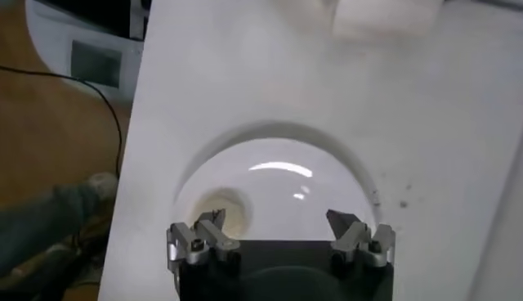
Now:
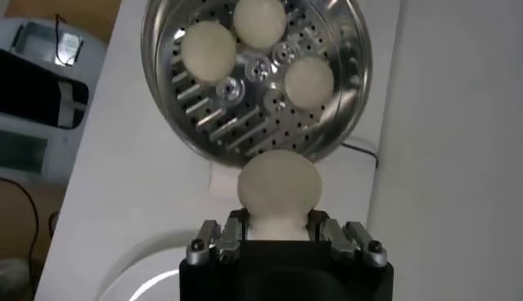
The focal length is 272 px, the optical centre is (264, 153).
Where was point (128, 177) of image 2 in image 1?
[207, 54]
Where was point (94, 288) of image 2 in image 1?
[174, 181]
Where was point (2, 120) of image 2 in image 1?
[81, 32]
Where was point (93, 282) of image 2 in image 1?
[173, 175]
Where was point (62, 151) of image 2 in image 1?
[135, 65]
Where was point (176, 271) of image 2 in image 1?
[263, 170]
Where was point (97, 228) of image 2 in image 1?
[175, 115]
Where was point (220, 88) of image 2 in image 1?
out of view
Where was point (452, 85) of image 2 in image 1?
out of view
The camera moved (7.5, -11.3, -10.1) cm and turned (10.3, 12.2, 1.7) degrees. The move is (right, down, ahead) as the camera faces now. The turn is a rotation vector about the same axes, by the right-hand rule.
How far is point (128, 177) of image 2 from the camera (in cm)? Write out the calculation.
Match in image 1: (207, 54)
Lens distortion: small
With the camera's turn undone = (207, 54) rotated by (-10.3, -12.2, -1.7) degrees = (145, 104)
Parallax in y = 104 − 177 = -73 px
Pixels from centre = 104 − 153 = -49 px
Depth = (focal length × move down − pixels from centre × move ahead) / parallax = (272 × (-11.3) − (-49) × (-10.1)) / (-73) = (-3073.6 − 494.9) / (-73) = -3568.5 / (-73) = 48.9 cm
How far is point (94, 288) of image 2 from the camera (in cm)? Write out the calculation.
Match in image 1: (174, 181)
Lens distortion: small
With the camera's turn undone = (174, 181) rotated by (-10.3, -12.2, -1.7) degrees = (100, 242)
Parallax in y = 242 − 288 = -46 px
Pixels from centre = 242 − 153 = 89 px
Depth = (focal length × move down − pixels from centre × move ahead) / parallax = (272 × (-11.3) − 89 × (-10.1)) / (-46) = (-3073.6 − (-898.9)) / (-46) = -2174.7 / (-46) = 47.3 cm
